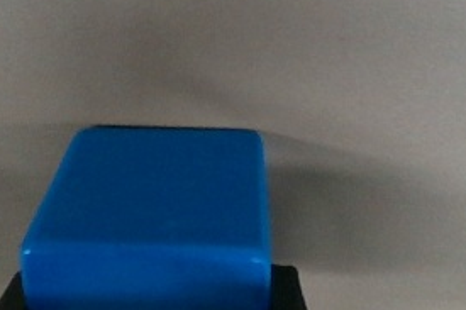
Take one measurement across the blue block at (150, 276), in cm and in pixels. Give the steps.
True span ~ 4.9 cm
Edges: (22, 272), (267, 281)
Apparent span = sqrt((267 - 22)**2 + (281 - 272)**2) = 245 px
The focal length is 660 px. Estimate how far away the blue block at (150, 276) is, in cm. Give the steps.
Depth = focal length * true span / apparent span = 660 * 4.9 / 245 = 13.2 cm
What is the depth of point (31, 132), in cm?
17.6
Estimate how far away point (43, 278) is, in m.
0.132
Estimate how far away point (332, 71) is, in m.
0.161
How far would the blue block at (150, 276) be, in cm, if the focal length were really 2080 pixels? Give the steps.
Depth = focal length * true span / apparent span = 2080 * 4.9 / 245 = 41.6 cm
